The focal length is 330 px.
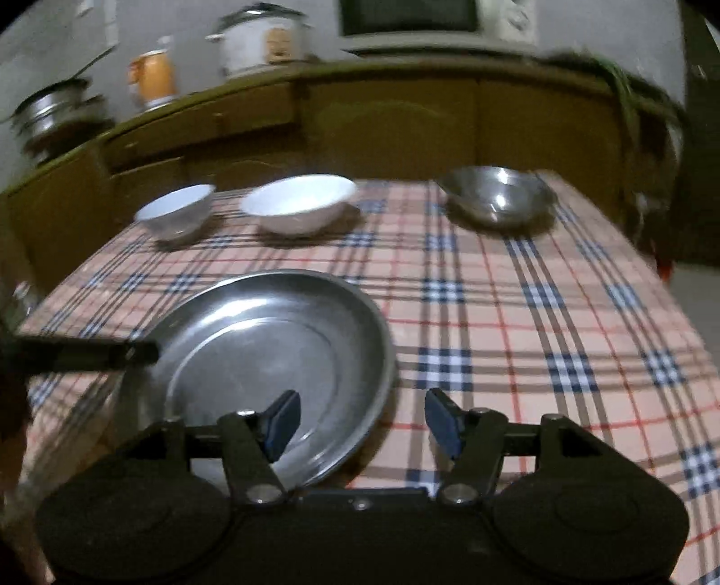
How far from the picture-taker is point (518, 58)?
1.829ft

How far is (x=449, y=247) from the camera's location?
380 mm

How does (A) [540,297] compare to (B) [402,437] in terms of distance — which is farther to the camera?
(A) [540,297]

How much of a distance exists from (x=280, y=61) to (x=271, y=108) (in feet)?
0.828

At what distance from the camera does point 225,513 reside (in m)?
0.047

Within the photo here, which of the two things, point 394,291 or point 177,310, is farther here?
point 394,291

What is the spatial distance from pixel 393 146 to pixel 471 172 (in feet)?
0.907

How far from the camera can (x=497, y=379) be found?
0.224m

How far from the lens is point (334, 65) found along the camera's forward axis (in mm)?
575

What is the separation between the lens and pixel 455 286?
31.9 centimetres

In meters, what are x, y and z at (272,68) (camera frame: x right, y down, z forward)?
(-0.249, -0.694, 0.727)

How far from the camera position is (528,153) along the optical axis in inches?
23.91

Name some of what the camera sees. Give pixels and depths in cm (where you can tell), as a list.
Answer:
- microwave [414, 17]
- rice cooker [261, 40]: 66.3 cm
- orange kettle [150, 78]: 70.9 cm

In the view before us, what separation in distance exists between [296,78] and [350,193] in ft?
1.494

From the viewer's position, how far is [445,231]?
0.415 m

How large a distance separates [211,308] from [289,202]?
0.842 feet

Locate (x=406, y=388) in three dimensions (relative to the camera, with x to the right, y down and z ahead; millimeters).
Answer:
(31, 50, 227)

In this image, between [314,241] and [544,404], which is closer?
[544,404]
